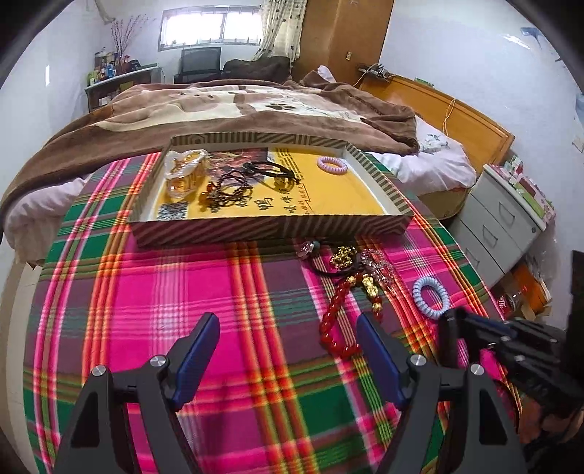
Query: How far is it from the striped tray @ (270, 227) over to the brown blanket @ (237, 106) in centimeters?
Result: 80.1 cm
Query: Could you estimate how far the brown blanket @ (237, 106) is from the camera in centimeters?
Result: 73.9 cm
Query: Estimate the distance between the camera and pixel (119, 260). [centimeters]
Result: 17.9 cm
Query: Estimate the distance between the camera and the striped tray @ (270, 227). [centimeters]
Result: 21.5 cm
Query: Tell me if pixel (211, 411) is nearer to the camera than 18 cm. Return a boolean.
Result: true
Query: Report the depth value at pixel (133, 257). [centimeters]
Result: 18.6 cm
Query: distance from camera to pixel (273, 118) in centimeters?
Result: 67.3 cm
